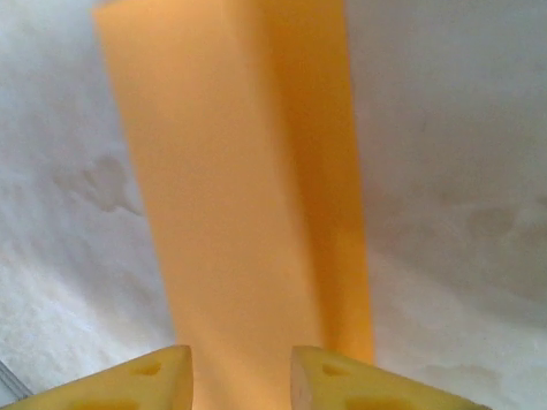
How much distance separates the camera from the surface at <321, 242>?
12.1 cm or so.
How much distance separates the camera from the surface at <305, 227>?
12.2 cm or so.
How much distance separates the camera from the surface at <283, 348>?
14.6 cm or so.
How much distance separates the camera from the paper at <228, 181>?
13.5 cm or so.
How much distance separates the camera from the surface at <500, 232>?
9.3 cm or so.
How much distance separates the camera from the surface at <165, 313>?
20.3 cm or so.
